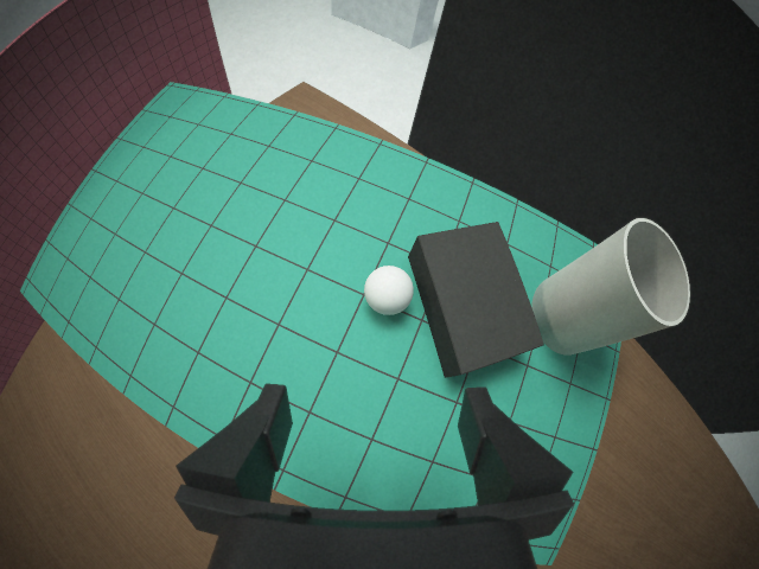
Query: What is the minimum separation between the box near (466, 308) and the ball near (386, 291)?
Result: 1.0 cm
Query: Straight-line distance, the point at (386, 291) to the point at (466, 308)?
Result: 6.3 cm
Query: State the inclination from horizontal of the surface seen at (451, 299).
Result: 0 deg
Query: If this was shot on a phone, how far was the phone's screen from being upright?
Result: 70 deg
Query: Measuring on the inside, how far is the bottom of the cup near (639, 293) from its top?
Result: 12.4 cm
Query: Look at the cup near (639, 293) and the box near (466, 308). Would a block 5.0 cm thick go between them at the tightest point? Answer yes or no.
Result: no
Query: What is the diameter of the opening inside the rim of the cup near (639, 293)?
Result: 7.7 cm
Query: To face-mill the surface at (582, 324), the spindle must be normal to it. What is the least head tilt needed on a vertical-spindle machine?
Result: 90 deg
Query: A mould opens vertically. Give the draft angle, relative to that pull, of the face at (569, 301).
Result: 0 deg
